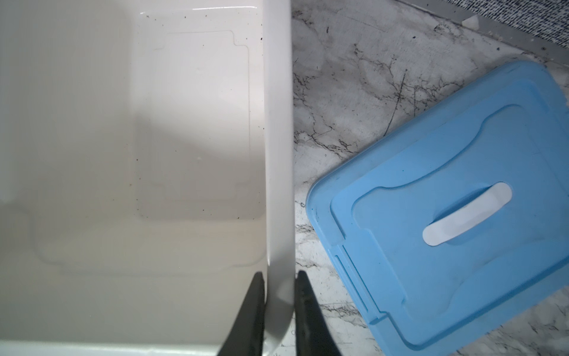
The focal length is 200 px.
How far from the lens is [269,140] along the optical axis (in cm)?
9.0

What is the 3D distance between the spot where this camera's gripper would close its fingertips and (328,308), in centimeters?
21.0

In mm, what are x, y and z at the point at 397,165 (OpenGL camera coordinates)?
(148, 6, -242)

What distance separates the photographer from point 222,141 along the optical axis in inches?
10.03

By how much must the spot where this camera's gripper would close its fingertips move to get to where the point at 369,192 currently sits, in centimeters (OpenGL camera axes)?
(11.6, 2.6, -14.8)

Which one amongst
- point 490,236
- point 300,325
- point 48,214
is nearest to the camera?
point 300,325

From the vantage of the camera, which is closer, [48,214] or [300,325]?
[300,325]

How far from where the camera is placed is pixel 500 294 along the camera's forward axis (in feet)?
0.767

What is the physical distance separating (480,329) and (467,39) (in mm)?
332

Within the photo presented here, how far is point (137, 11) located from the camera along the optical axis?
246mm

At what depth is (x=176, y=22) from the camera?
251 millimetres

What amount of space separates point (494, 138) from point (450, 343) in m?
0.233

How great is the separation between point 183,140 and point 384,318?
1.046ft

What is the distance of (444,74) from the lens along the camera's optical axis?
25.6 centimetres

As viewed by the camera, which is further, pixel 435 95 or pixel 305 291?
pixel 435 95

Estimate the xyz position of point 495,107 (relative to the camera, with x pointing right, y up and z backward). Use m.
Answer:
(0.263, 0.071, -0.238)

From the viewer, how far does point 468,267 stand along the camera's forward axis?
0.773 ft

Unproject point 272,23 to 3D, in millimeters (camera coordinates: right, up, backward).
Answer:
(-2, 63, -91)

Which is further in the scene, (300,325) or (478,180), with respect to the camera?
(478,180)

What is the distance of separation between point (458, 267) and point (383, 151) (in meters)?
0.156

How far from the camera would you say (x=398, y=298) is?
0.238 metres

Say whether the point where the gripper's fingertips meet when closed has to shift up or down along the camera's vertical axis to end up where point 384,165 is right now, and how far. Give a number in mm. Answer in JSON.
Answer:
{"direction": "up", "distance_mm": 56}

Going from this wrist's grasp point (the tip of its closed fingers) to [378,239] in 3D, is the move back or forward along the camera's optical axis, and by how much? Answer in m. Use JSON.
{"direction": "forward", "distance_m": 0.146}

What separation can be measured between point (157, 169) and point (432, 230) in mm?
344

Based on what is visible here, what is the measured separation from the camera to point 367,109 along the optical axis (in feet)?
0.853

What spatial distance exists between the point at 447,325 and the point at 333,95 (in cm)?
29.4

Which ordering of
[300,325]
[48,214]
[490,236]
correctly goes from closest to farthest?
[300,325], [48,214], [490,236]
